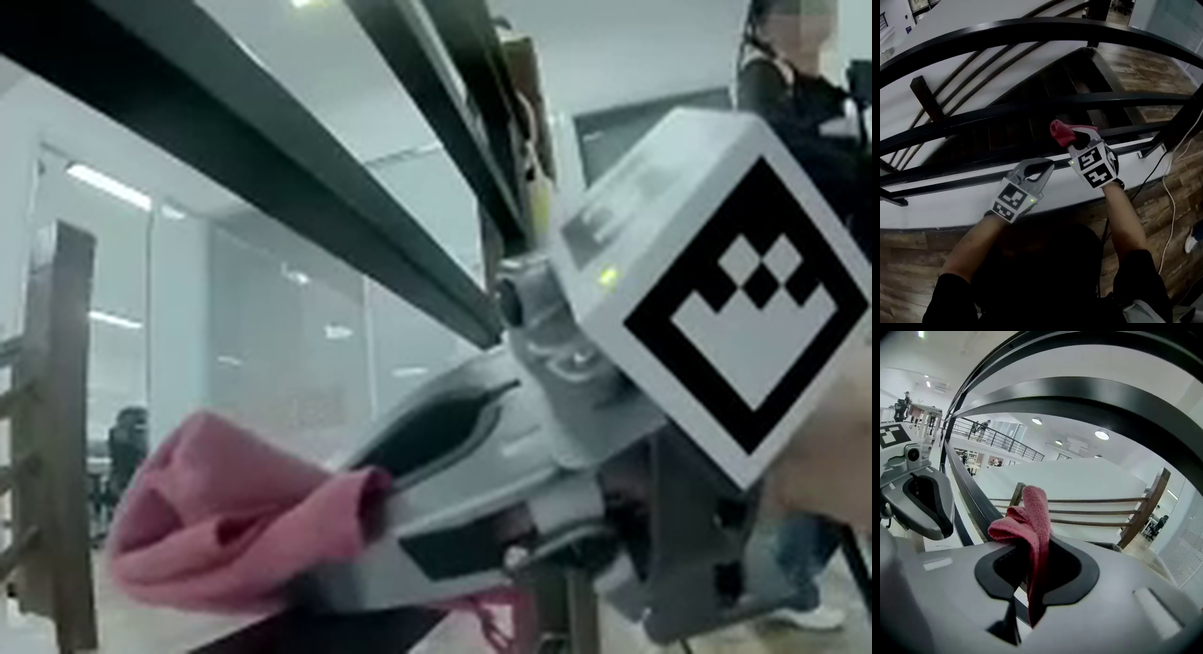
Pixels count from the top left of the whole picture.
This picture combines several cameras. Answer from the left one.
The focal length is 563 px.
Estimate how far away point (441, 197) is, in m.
2.955
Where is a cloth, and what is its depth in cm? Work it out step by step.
Pixel: (223, 512)
Opposite edges: (215, 609), (273, 446)
Size in the image = √((273 - 215)² + (609 - 446)²) = 173 px
True size ≈ 5.6 cm
Depth = focal length · true size / size in the image = 563 · 5.6 / 173 = 18.2 cm
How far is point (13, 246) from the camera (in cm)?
215.3
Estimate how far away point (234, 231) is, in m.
3.424
